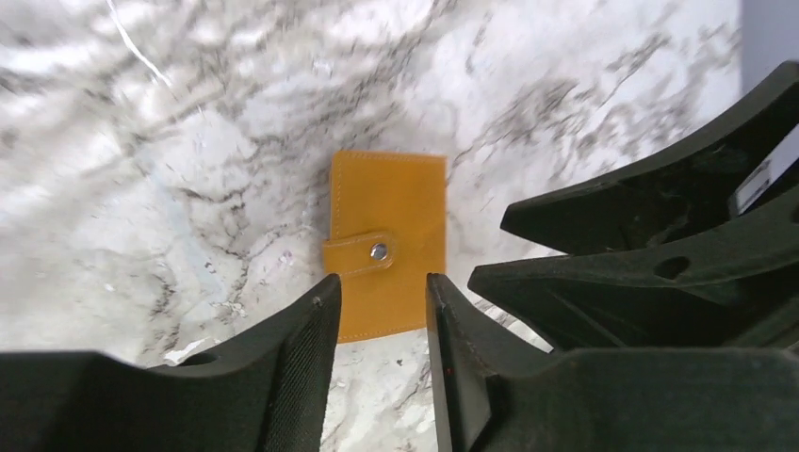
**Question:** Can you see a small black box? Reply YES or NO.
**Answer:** NO

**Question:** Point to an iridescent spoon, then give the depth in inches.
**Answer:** iridescent spoon not visible

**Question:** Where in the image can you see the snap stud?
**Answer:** (x=379, y=250)

